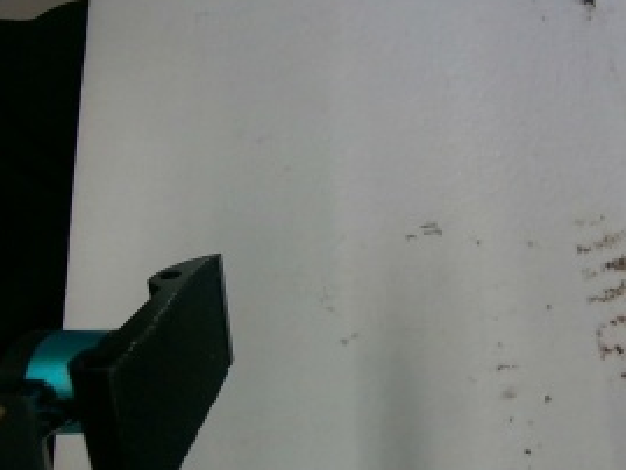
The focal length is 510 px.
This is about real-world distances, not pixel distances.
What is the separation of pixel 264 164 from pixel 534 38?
0.476 ft

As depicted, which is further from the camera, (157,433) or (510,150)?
(510,150)

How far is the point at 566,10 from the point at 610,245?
0.123 m

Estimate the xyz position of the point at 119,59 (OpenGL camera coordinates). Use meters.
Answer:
(-0.097, 0.089, -0.273)

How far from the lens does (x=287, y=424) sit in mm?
202

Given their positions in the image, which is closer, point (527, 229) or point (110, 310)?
point (527, 229)

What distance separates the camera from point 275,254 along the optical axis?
0.226 m

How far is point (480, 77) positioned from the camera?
0.237 m

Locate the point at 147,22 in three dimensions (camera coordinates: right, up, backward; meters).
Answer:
(-0.085, 0.111, -0.278)

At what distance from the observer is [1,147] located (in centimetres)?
38.2

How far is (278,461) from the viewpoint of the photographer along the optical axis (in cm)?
19.8

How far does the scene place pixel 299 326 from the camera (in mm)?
214

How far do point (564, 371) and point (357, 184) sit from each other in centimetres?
11.8

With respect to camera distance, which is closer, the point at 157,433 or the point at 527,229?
the point at 157,433

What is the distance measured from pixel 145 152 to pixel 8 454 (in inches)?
8.27

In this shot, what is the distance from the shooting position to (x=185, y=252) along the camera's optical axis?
23.3 cm

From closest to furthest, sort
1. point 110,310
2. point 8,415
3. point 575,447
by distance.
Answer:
1. point 8,415
2. point 575,447
3. point 110,310

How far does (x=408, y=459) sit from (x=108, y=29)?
0.845 ft

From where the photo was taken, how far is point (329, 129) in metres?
0.241

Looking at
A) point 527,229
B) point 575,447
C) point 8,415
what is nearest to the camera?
point 8,415

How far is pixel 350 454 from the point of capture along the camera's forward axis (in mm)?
194

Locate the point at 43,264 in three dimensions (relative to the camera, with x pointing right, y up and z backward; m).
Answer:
(-0.171, -0.019, -0.347)

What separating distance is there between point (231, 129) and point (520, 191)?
0.138 meters
